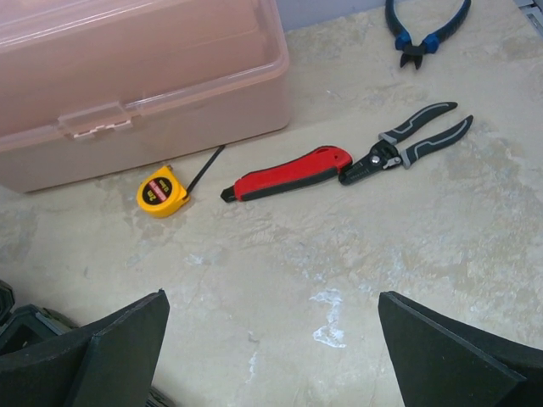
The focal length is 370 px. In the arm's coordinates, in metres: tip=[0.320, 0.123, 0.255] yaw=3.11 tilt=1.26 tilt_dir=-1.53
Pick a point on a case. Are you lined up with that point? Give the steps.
Case: at (73, 89)
Spot straight below the gripper: (328, 366)
Offset right in the image ≈ -0.222 m
Offset up in the image ≈ 0.247 m
Image right, in the arm's axes = (cos(yaw), sin(yaw)) = (cos(3.11), sin(3.11)) = (-1.000, 0.032)
Image up, in the arm's axes = (-sin(yaw), cos(yaw)) = (-0.032, -1.000)
Move = offset right × image right + offset up × image up = -0.222 × (-1.000, 0.032) + 0.247 × (-0.032, -1.000) = (0.214, -0.254) m
Goal = tip + move = (0.320, 0.123) + (0.214, -0.254) = (0.534, -0.131) m
Length of the move = √(0.214² + (-0.254)²) = 0.332 m
Lined up (within 0.02 m)? 0.332 ≥ 0.02, so no
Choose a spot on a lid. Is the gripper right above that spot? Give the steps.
Lid: at (24, 63)
Spot straight below the gripper: (328, 366)
Offset right in the image ≈ -0.246 m
Offset up in the image ≈ 0.247 m
Image right, in the arm's axes = (cos(yaw), sin(yaw)) = (cos(3.11), sin(3.11)) = (-1.000, 0.032)
Image up, in the arm's axes = (-sin(yaw), cos(yaw)) = (-0.032, -1.000)
Move = offset right × image right + offset up × image up = -0.246 × (-1.000, 0.032) + 0.247 × (-0.032, -1.000) = (0.238, -0.255) m
Goal = tip + move = (0.320, 0.123) + (0.238, -0.255) = (0.558, -0.132) m
Length of the move = √(0.238² + (-0.255)²) = 0.349 m
Lined up (within 0.02 m)? 0.349 ≥ 0.02, so no
